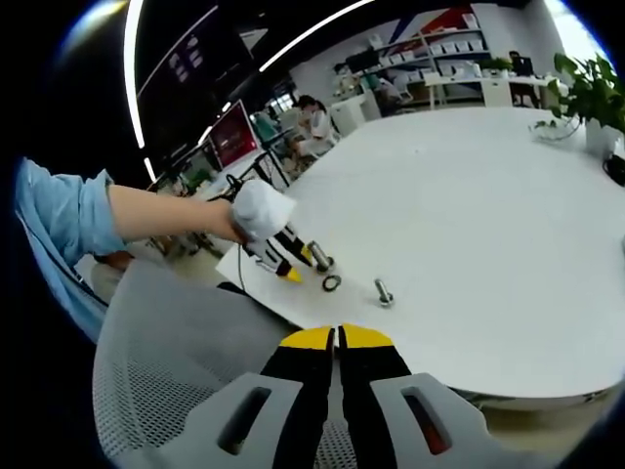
Measured from the camera, the surface at (297, 322) is 322mm away.
Of the surface at (496, 246) and the surface at (397, 70), the one with the larger depth is the surface at (397, 70).
The camera sees the surface at (158, 207) at a depth of 235mm.
Along the camera's viewing axis, the surface at (256, 182) is 234mm out.
Between the surface at (397, 70) and the surface at (297, 322), the distance is 4701mm.
In this image, the depth of the surface at (388, 214) is roughly 424mm.
